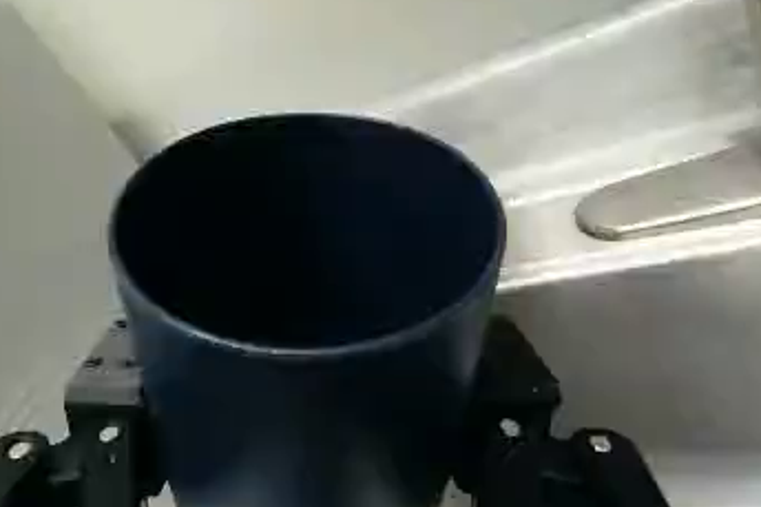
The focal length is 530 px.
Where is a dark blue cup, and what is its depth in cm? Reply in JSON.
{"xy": [308, 257], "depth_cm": 16.9}
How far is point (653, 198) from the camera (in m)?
0.332
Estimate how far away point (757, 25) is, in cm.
26.0
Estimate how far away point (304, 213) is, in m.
0.163
